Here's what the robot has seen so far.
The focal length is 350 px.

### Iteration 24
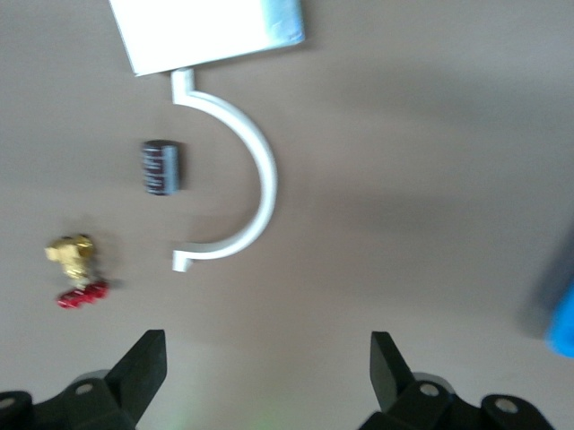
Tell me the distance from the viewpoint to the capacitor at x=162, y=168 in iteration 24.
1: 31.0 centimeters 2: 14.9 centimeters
1: 31.0 centimeters

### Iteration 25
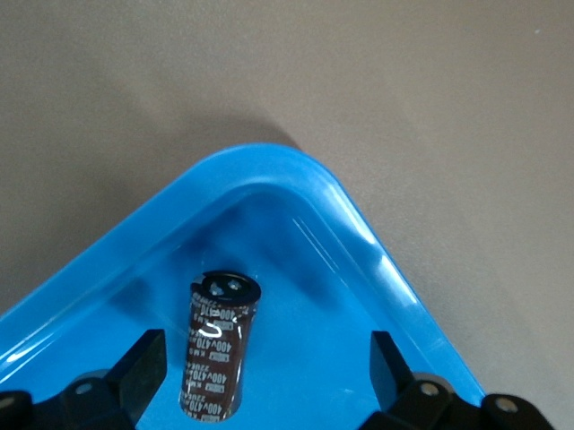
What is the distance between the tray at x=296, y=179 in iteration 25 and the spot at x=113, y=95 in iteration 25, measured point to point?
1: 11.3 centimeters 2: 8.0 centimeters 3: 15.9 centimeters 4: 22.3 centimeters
2: 8.0 centimeters
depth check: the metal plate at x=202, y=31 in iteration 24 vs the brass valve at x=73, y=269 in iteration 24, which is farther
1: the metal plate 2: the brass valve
2: the brass valve
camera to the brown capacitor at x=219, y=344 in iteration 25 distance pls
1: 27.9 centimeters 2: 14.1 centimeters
2: 14.1 centimeters
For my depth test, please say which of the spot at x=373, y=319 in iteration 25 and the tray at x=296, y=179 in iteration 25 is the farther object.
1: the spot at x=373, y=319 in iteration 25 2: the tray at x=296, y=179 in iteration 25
1: the spot at x=373, y=319 in iteration 25
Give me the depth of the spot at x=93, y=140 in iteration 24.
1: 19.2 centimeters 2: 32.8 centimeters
2: 32.8 centimeters
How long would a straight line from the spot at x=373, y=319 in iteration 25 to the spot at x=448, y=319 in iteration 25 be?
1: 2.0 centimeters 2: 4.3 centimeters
2: 4.3 centimeters
